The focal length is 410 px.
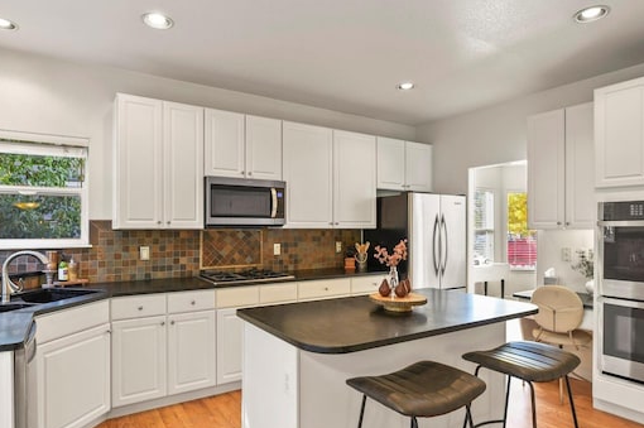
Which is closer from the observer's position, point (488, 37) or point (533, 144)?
point (488, 37)

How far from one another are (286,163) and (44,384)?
8.33 feet

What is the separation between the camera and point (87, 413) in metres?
2.64

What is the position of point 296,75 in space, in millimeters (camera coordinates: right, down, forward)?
(-224, -1187, 3594)

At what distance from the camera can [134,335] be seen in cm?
294

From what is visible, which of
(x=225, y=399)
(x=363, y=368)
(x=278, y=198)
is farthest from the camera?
(x=278, y=198)

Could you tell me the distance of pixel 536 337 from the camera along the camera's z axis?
3451 mm

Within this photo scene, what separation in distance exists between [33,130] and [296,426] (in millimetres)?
2935

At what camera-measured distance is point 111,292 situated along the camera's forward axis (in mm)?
2928

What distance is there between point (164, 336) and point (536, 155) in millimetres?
3510

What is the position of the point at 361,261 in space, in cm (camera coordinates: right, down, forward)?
(44, 53, 457)

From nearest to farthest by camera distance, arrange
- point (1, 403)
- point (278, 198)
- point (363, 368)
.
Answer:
point (1, 403)
point (363, 368)
point (278, 198)

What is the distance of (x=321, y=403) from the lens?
1.81 m

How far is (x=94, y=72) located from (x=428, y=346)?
3256 millimetres

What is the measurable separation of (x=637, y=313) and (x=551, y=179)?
1290 mm

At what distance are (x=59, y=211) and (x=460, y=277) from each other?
3954mm

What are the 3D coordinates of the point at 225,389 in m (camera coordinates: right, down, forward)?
(-0.80, 1.46, 3.38)

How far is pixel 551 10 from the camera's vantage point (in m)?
2.53

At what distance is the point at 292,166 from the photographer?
13.2ft

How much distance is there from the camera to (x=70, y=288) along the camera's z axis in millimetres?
2958

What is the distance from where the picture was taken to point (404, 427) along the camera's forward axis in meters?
2.12

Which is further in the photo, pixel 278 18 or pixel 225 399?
pixel 225 399

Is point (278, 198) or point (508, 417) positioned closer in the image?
point (508, 417)
